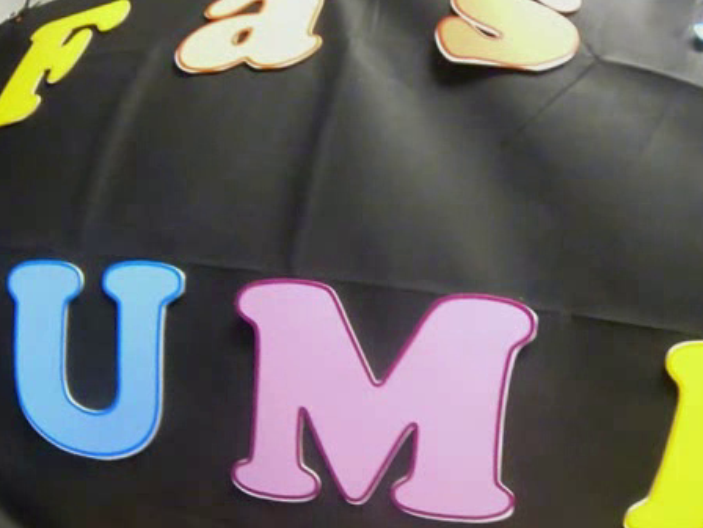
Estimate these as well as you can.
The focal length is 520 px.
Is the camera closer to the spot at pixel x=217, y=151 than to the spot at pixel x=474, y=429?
No.
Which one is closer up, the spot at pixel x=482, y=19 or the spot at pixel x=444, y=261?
spot at pixel x=444, y=261
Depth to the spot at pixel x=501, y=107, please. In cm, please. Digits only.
64.2
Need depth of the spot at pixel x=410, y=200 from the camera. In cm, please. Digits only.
63.0
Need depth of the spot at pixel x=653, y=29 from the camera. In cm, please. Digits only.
64.5
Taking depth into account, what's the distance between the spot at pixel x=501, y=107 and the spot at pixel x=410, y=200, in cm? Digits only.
19.8
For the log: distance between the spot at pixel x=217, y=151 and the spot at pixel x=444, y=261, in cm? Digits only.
36.9
